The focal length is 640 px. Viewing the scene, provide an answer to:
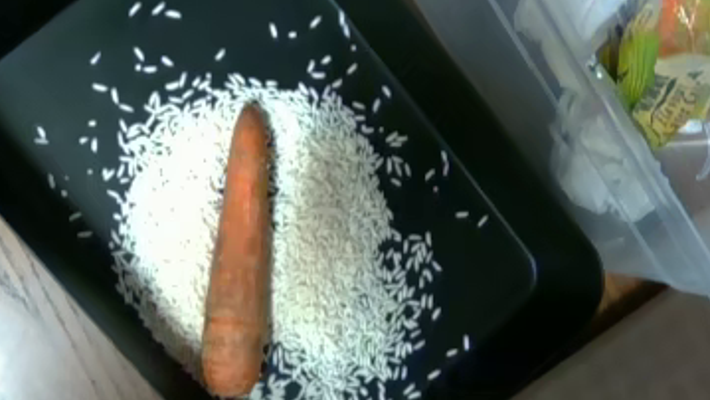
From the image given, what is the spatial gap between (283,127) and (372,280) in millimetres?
85

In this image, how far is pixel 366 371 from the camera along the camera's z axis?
314 millimetres

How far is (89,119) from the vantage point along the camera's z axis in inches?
11.09

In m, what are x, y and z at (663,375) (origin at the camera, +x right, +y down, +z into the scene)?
(0.164, 0.095, 0.361)

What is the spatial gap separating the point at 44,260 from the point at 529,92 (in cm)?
22.2

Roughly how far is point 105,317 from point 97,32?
13.0cm

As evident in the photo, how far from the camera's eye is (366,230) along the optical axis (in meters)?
0.315

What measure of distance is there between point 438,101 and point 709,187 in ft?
0.522

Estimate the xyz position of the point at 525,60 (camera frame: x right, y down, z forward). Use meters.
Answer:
(0.068, -0.057, 0.276)

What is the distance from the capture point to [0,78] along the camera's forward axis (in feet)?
0.891

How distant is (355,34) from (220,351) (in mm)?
162

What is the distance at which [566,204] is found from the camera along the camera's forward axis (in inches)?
12.72

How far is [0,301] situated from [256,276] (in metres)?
0.117

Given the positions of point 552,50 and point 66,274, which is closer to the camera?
point 552,50

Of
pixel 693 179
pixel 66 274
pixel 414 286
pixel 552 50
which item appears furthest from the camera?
pixel 693 179

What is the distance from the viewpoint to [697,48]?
0.993 feet

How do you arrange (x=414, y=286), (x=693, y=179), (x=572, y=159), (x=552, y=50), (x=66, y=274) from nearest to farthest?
(x=552, y=50) < (x=66, y=274) < (x=572, y=159) < (x=414, y=286) < (x=693, y=179)

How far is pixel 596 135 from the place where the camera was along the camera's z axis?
0.266 m

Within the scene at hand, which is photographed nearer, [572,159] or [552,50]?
[552,50]

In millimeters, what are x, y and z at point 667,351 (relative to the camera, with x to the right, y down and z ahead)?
(166, 82, 362)

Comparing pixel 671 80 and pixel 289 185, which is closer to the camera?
pixel 671 80

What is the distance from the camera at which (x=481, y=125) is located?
0.306 m

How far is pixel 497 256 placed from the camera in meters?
0.336
